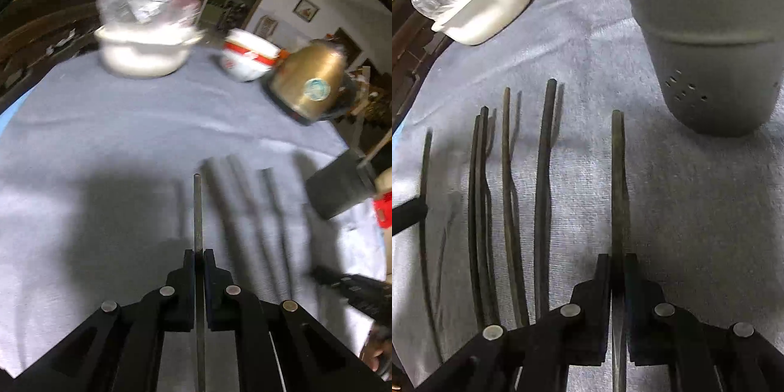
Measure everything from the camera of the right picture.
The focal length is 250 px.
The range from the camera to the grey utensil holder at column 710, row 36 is 0.065 m.
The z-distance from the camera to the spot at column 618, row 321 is 0.117 m.
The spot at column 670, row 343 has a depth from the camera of 0.067 m.
